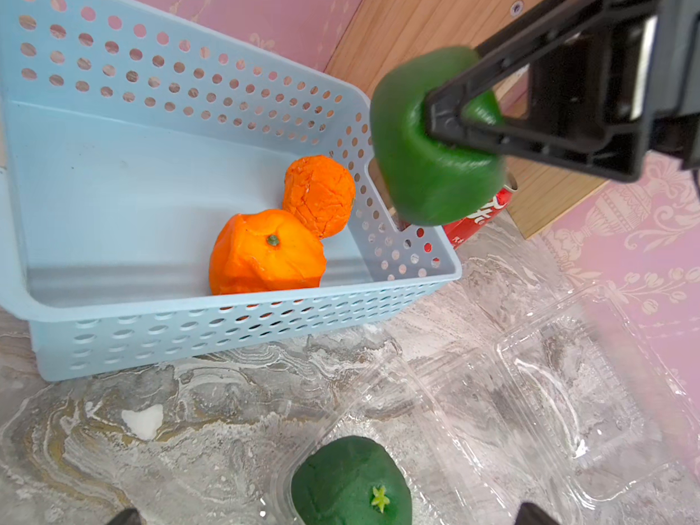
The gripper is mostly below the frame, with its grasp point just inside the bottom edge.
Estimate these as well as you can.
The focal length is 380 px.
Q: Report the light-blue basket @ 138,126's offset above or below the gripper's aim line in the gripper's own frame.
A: up by 74 millimeters
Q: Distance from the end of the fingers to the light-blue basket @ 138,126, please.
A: 316 millimeters
